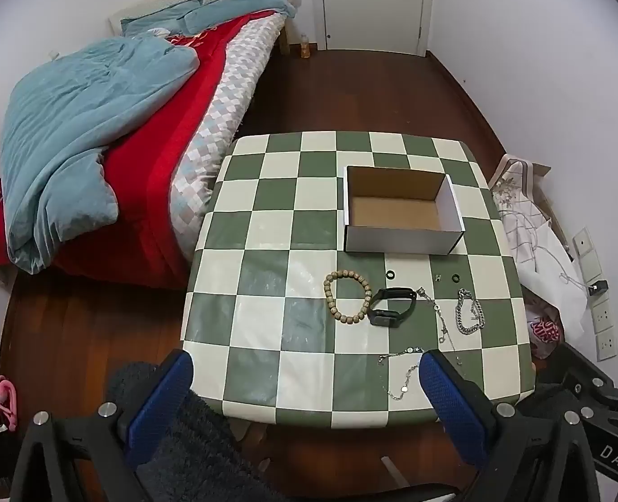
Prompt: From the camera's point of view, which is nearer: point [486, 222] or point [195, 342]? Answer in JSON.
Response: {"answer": "point [195, 342]"}

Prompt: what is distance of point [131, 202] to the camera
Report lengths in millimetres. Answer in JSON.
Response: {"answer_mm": 493}

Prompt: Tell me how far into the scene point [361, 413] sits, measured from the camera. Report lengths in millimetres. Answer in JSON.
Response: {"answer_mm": 317}

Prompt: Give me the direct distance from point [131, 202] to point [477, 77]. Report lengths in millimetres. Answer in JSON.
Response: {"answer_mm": 1823}

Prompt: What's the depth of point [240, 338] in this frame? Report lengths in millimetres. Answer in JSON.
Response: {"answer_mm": 380}

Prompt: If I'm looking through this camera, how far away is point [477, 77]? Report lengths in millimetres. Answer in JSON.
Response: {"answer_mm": 1192}

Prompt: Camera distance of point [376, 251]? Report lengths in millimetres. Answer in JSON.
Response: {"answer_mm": 432}

